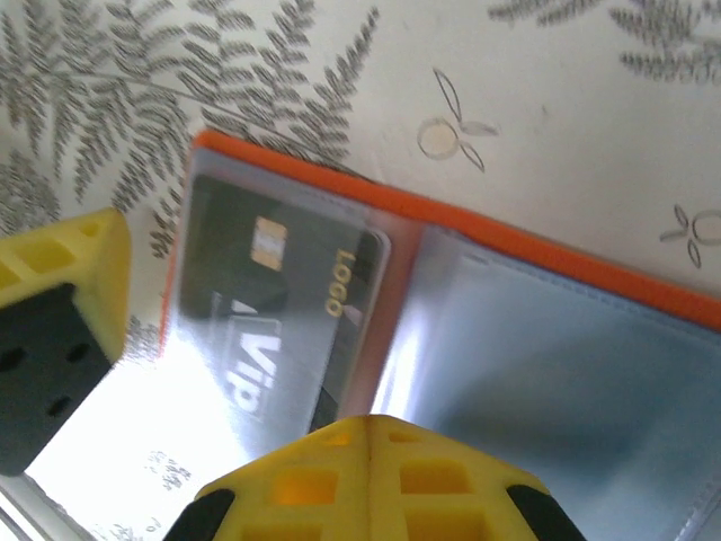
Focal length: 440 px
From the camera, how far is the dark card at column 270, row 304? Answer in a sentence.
The camera is 115 millimetres from the dark card at column 270, row 304.

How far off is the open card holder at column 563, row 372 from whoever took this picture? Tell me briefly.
Maybe 89 millimetres.

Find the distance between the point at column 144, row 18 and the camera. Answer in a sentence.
I'd say 121 millimetres.

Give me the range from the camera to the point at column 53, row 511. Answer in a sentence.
The depth is 197 millimetres.

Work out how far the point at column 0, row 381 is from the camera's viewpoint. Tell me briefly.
Estimated at 90 millimetres.

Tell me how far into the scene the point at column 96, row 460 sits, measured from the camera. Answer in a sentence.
It's about 174 millimetres away.

